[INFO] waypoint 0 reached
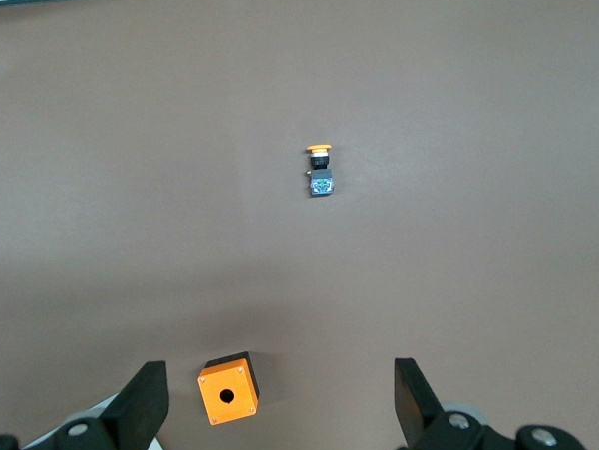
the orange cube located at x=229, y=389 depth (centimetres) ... 58
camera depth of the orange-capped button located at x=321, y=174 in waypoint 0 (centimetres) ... 60
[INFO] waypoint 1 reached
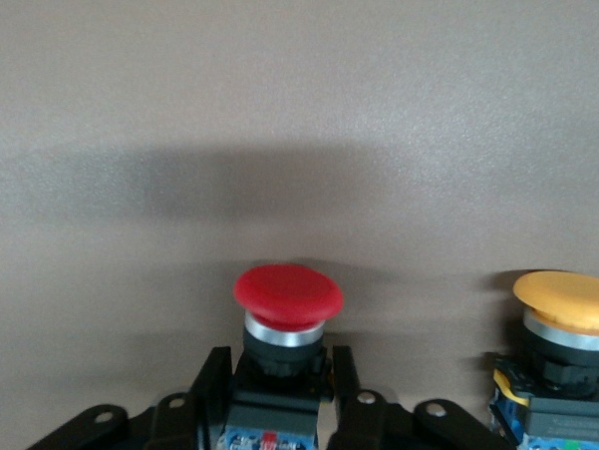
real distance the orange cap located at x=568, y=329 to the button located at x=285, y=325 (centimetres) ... 9
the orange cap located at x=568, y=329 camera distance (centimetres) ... 13
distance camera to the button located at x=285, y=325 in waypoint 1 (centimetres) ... 13
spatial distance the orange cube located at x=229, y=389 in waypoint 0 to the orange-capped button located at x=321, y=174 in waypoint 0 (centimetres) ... 35
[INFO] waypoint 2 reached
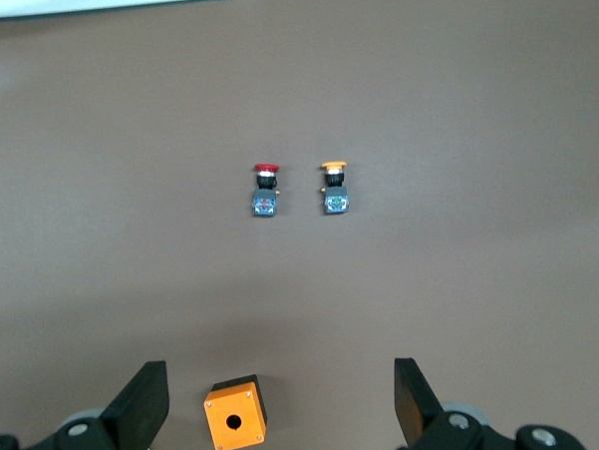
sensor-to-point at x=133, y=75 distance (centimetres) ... 60
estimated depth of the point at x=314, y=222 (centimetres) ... 61
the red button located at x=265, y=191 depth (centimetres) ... 58
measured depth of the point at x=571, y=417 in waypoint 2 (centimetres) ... 61
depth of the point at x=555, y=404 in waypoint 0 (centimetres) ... 65
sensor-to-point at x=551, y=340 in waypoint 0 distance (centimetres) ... 64
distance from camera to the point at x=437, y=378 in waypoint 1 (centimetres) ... 16
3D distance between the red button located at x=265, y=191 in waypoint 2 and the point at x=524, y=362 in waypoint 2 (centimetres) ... 49
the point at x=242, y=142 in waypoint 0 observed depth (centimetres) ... 62
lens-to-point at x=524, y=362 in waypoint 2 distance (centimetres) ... 61
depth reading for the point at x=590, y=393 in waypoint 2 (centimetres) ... 61
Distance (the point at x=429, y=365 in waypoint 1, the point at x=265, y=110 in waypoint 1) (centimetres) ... 12
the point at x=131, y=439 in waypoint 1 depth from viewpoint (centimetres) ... 11
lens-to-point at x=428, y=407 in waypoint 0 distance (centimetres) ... 11
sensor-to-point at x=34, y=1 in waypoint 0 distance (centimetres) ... 61
